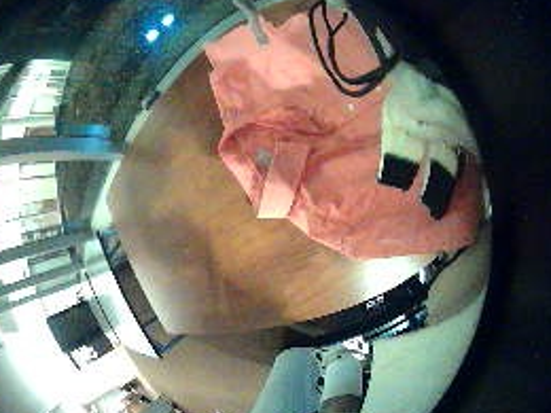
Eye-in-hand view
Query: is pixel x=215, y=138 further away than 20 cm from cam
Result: Yes.
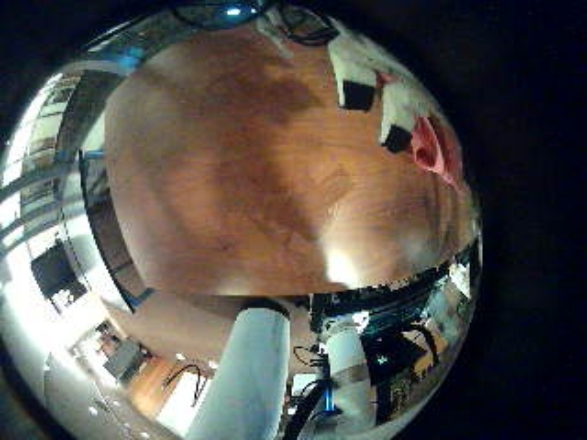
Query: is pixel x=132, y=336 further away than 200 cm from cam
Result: Yes.
